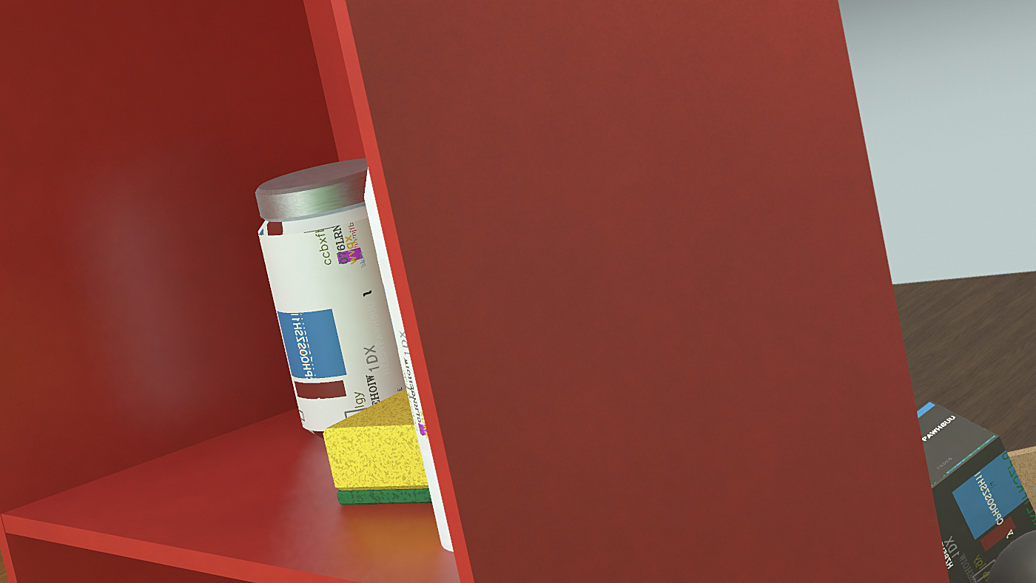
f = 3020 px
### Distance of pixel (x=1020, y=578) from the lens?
1.50 m

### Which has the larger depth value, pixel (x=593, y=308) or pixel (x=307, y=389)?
Pixel (x=307, y=389)

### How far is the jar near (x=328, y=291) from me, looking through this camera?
1.35 m

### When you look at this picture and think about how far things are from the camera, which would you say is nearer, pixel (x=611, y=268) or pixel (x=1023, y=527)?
Pixel (x=611, y=268)

